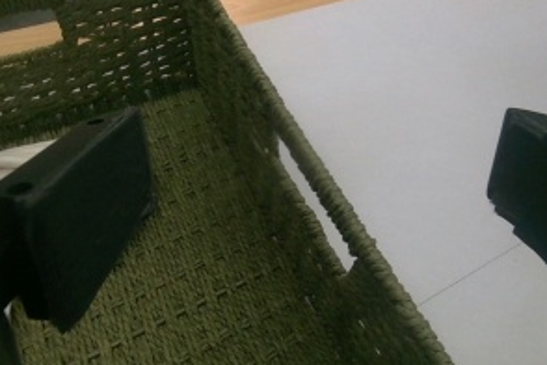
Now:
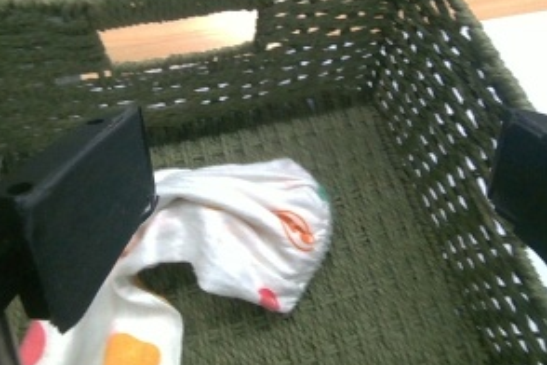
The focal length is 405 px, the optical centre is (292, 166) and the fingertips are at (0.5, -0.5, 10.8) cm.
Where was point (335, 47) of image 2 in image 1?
[146, 38]
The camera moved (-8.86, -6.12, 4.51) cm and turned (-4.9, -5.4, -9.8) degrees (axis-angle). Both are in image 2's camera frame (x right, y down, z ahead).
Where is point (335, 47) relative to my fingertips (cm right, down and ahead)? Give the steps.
Match in image 1: (146, 38)
Lens distortion: small
Corrected for the turn = (146, 38) rotated by (4.9, 5.4, 9.8) degrees = (210, -17)
Shift in x = 210 - 335 = -125 px
Pixels from centre = 210 - 292 = -82 px
Depth = (focal length × move right - pixels from centre × move ahead) / shift = (405 × (-8.86) - (-82) × 4.51) / (-125) = (-3588.3 - (-369.82)) / (-125) = -3218.48 / (-125) = 25.7 cm
Right of the camera = (x - centre x) × depth / focal length = (335 - 292) × 25.7 / 405 = 2.7 cm
Down from the camera = (y - centre y) × depth / focal length = (47 - 166) × 25.7 / 405 = -7.6 cm
From the fingertips = (right, down, depth) - fingertips = (2.7, -7.6, 25.7) - (0.5, -0.5, 10.8) = (2.2, -7.1, 14.9) cm
Would the fingertips close on that exact spot? no
